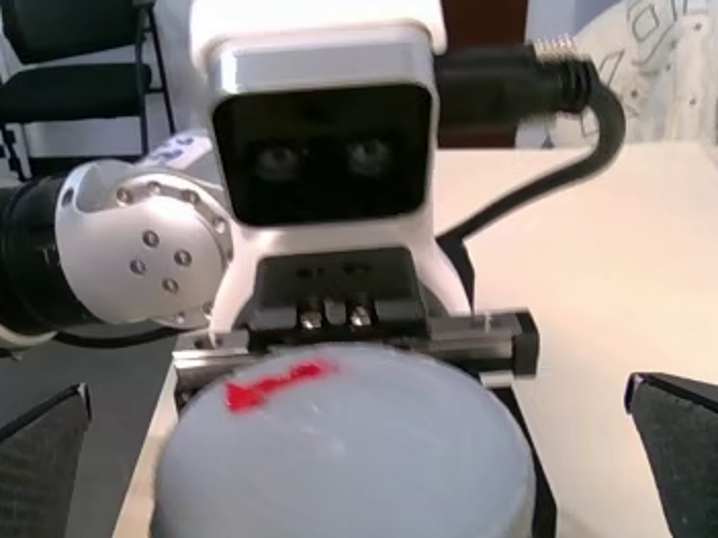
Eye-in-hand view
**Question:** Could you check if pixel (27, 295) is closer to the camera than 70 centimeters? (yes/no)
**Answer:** yes

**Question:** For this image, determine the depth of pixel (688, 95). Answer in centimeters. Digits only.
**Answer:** 113.9

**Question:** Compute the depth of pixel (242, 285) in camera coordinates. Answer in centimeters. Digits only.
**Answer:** 20.0

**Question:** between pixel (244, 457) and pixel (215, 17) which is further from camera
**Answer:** pixel (215, 17)

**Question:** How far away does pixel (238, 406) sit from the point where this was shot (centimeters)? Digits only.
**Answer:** 10.8

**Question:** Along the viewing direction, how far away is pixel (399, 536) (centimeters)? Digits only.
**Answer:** 8.8

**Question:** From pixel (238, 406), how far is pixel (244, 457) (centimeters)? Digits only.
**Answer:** 1.1

